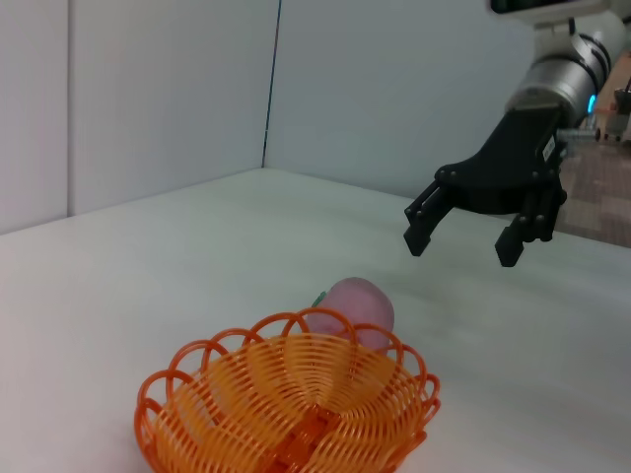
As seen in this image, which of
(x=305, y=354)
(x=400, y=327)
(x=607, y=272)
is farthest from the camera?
(x=607, y=272)

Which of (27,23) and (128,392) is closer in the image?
(128,392)

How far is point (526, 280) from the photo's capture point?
2.200ft

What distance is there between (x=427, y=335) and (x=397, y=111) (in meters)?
0.532

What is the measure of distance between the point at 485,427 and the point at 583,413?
84mm

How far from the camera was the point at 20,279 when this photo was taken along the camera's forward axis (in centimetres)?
51.4

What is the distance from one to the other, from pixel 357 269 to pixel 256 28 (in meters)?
0.482

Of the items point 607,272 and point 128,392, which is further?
point 607,272

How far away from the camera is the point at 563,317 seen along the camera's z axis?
0.586m

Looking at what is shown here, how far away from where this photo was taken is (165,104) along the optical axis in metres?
0.772

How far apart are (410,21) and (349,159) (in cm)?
23.4

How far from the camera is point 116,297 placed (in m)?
0.508

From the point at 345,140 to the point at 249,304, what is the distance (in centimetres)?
54.2

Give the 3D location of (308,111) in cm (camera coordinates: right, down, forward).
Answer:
(-0.1, -21.6, 101.8)

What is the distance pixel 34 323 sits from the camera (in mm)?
450

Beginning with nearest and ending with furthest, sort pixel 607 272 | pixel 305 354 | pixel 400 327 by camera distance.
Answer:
pixel 305 354 → pixel 400 327 → pixel 607 272

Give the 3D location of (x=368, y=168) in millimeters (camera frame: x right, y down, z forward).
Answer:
(99, -119, 1003)

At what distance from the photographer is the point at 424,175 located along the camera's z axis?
970mm

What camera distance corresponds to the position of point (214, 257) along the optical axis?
2.032 feet

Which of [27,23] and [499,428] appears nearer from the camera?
[499,428]

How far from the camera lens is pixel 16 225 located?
607 mm

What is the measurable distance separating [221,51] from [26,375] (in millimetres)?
593

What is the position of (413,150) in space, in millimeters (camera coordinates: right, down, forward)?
(168, -143, 966)
